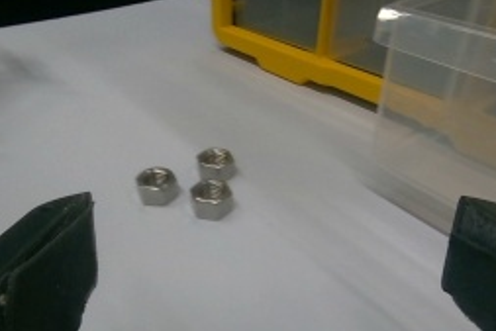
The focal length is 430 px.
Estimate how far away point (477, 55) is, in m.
0.154
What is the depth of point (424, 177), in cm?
20.4
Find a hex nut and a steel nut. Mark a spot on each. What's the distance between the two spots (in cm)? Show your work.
Hex nut: pixel (216, 163), depth: about 26.3 cm
Steel nut: pixel (159, 189), depth: about 23.0 cm
Difference across the image: about 3.4 cm
Depth difference = 26.3 - 23.0 = 3.3 cm
Distance = sqrt(difference across the image^2 + depth difference^2) = sqrt(3.4^2 + 3.3^2) = 4.7 cm
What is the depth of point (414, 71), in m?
0.183
